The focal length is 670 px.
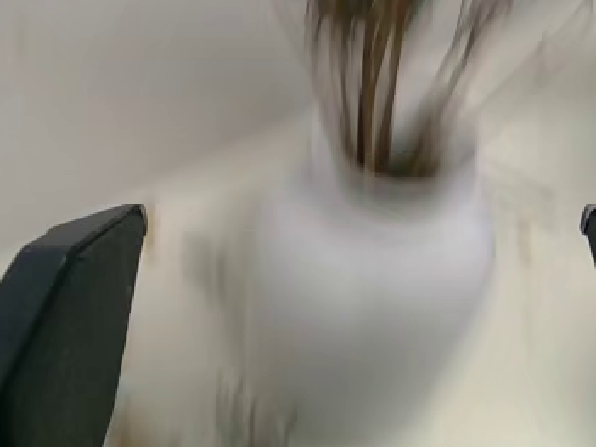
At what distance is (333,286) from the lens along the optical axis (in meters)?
0.194

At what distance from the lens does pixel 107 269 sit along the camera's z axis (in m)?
0.087

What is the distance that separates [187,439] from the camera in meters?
0.270

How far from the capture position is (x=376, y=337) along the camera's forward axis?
204 millimetres

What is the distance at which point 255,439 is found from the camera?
0.273 metres

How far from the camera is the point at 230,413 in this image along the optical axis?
278 millimetres

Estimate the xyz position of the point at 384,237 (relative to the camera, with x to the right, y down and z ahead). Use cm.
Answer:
(2.4, 0.4, 18.9)

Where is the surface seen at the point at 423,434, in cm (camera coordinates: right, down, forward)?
(5.1, 8.6, 28.0)

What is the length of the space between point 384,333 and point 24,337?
14.9 centimetres

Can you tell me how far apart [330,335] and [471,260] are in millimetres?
48

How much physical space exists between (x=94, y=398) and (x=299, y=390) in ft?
0.535

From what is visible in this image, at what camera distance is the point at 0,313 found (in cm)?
6.8

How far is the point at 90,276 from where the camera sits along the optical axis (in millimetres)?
80

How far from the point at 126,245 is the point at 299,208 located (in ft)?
0.326

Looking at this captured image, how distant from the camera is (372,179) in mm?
184

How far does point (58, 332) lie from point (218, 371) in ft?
0.737

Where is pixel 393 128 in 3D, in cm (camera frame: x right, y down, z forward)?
(2.6, -2.6, 18.4)
